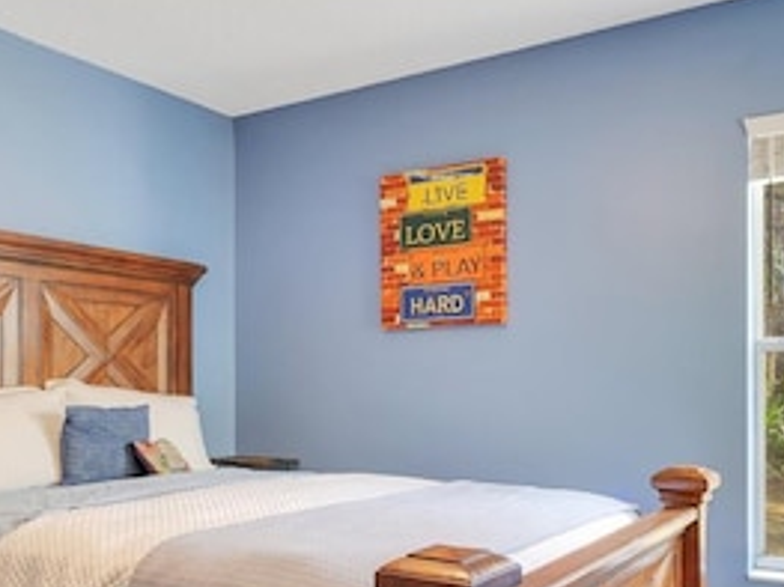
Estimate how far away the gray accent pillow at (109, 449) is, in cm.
308.6
